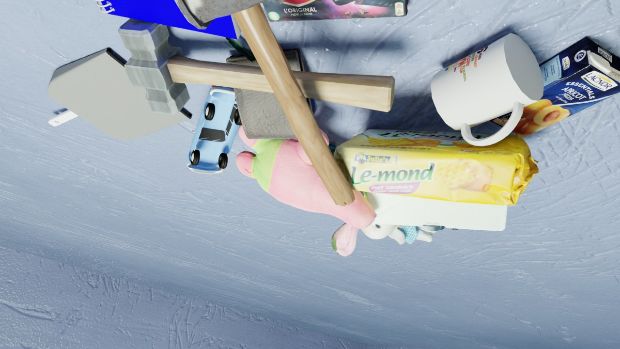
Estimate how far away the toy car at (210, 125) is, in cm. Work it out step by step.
Opposite edges: (230, 88), (202, 173)
Physical span ≈ 13.1 cm
Apparent span = √((230 - 202)² + (173 - 88)²) = 89 px
Focal length ≈ 440 px
Distance from the camera = focal length × physical span / apparent span = 440 × 13.1 / 89 = 64.8 cm
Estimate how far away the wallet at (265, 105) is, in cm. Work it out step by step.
Opposite edges: (284, 49), (284, 139)
Physical span ≈ 11.6 cm
Apparent span = 139 - 49 = 90 px
Distance from the camera = focal length × physical span / apparent span = 440 × 11.6 / 90 = 56.7 cm
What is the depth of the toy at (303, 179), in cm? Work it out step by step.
Opposite edges: (239, 128), (366, 227)
Physical span ≈ 24.3 cm
Apparent span = √((366 - 239)² + (227 - 128)²) = 161 px
Distance from the camera = focal length × physical span / apparent span = 440 × 24.3 / 161 = 66.4 cm
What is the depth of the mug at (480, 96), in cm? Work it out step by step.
Opposite edges: (441, 117), (539, 64)
Physical span ≈ 12.1 cm
Apparent span = √((539 - 441)² + (117 - 64)²) = 111 px
Distance from the camera = focal length × physical span / apparent span = 440 × 12.1 / 111 = 48.0 cm
